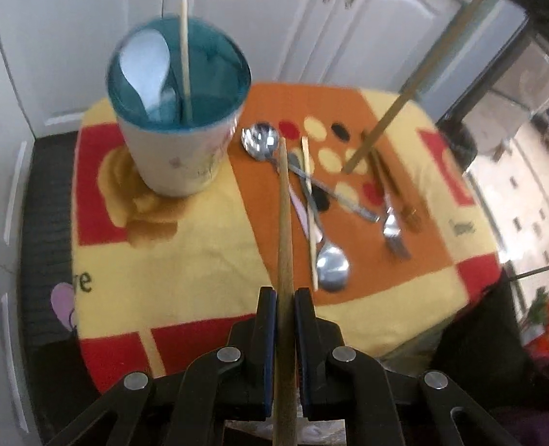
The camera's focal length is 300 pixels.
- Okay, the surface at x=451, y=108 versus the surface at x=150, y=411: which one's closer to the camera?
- the surface at x=150, y=411
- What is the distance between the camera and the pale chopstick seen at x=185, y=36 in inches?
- 8.9 in
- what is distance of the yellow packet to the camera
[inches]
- not visible
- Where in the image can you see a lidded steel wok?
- not found
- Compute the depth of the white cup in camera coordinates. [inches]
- 8.8 in
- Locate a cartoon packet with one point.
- not found
